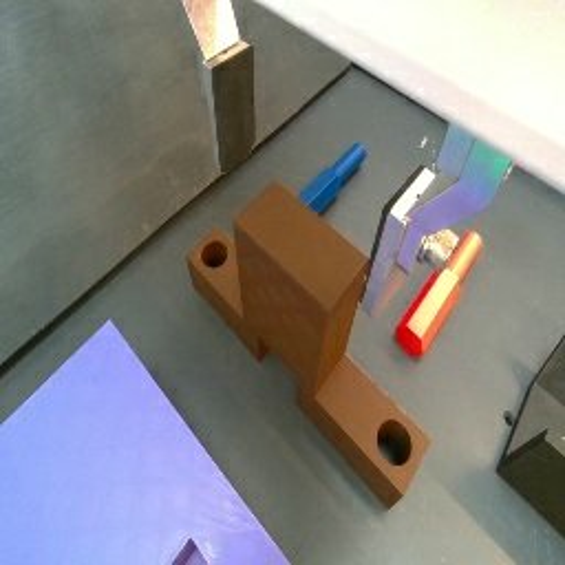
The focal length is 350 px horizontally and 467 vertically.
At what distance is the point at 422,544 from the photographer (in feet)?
0.638

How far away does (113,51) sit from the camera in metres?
0.266

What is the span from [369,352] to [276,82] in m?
0.229

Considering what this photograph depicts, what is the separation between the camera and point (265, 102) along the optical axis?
1.139 feet

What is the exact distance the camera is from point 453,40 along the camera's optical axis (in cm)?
6.3

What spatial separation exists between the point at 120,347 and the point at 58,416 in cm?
3.7

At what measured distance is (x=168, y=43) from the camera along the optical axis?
0.953ft

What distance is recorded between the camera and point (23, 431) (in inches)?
6.60

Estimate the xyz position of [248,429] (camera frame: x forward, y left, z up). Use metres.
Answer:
(0.223, 0.018, -0.070)

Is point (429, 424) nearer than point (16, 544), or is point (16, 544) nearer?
point (16, 544)

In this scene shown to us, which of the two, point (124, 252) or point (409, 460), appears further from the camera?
point (124, 252)

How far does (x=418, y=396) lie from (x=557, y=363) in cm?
9.0

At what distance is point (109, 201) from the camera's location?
0.268 meters

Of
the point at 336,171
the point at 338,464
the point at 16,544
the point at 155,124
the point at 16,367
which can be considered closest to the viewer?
the point at 16,544

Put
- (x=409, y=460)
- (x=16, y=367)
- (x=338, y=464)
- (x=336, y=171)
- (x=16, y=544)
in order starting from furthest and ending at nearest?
(x=336, y=171), (x=16, y=367), (x=338, y=464), (x=409, y=460), (x=16, y=544)

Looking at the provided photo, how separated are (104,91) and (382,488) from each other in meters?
0.284

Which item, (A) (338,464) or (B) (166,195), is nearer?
(A) (338,464)

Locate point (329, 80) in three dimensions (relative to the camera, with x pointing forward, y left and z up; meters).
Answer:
(0.398, -0.063, 0.178)

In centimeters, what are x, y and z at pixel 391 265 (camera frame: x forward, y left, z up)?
(12.4, -4.2, 0.5)

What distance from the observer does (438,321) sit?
242mm

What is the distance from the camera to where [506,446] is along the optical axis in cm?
21.5

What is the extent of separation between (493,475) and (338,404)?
10.5 cm

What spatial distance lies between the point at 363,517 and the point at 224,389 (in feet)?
0.344
